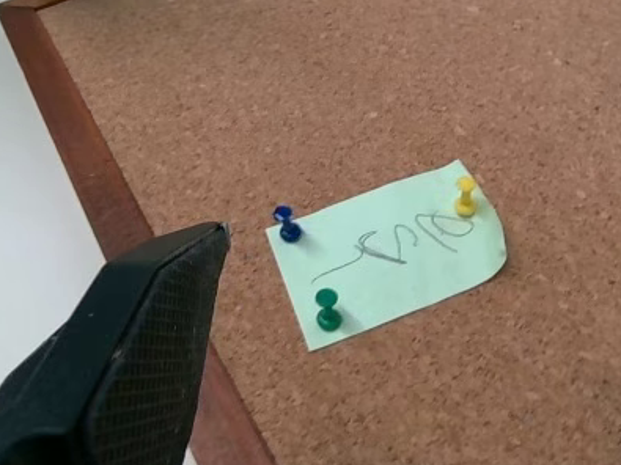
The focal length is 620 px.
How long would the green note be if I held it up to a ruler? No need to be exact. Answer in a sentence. It's 7 cm long.
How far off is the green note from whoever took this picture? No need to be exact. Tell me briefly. Depth: 21 cm.
